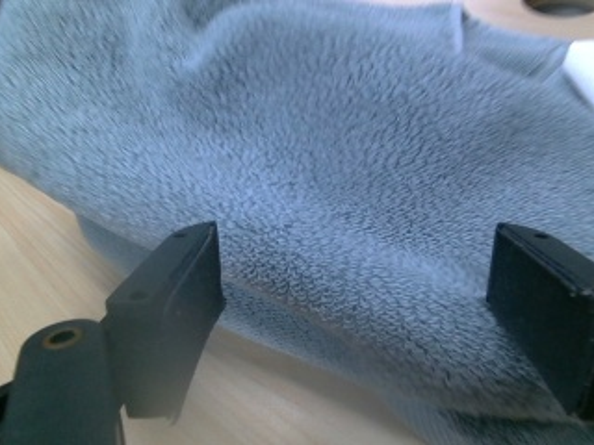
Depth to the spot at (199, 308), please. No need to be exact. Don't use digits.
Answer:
eight centimetres
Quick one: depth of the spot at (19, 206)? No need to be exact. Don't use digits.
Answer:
twenty-six centimetres
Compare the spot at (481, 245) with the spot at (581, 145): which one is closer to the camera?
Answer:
the spot at (481, 245)
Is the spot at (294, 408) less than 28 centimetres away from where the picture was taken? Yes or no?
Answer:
yes
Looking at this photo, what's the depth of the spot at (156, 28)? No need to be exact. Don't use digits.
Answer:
eighteen centimetres
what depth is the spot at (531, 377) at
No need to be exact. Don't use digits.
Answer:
nine centimetres
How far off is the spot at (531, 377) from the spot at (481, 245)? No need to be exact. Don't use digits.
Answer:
five centimetres
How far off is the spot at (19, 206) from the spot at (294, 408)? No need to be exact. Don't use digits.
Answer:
twenty-two centimetres
